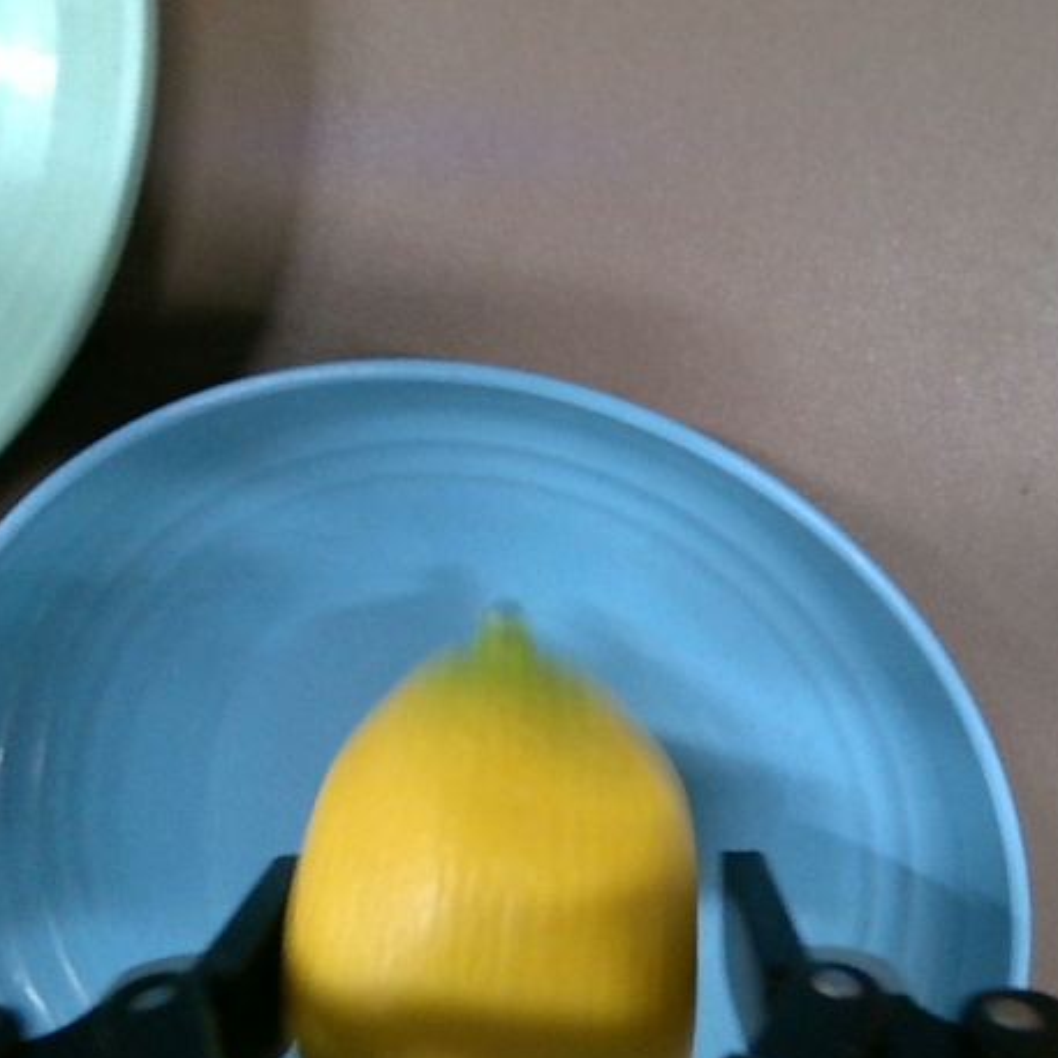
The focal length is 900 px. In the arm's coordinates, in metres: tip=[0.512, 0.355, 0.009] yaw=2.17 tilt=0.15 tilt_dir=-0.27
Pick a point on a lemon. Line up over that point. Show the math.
Lemon: at (494, 887)
Spot straight below the gripper: (530, 847)
Gap right in the image ≈ 0.006 m, after correcting for the viewing angle (in raw pixels, the point is left of the landing spot)
Gap up in the image ≈ 0.029 m, after correcting for the viewing angle (in raw pixels, the point is below the landing spot)
Image right, in the arm's axes = (cos(yaw), sin(yaw)) = (cos(2.17), sin(2.17)) = (-0.564, 0.826)
Image up, in the arm's axes = (-sin(yaw), cos(yaw)) = (-0.826, -0.564)
Move = gap right × image right + gap up × image up = 0.006 × (-0.564, 0.826) + 0.029 × (-0.826, -0.564) = (-0.027, -0.011) m
Goal = tip + move = (0.512, 0.355) + (-0.027, -0.011) = (0.485, 0.344) m
Distance to move = √((-0.027)² + (-0.011)²) = 0.029 m
Lined up already (within 0.02 m)? 0.029 ≥ 0.02, so no
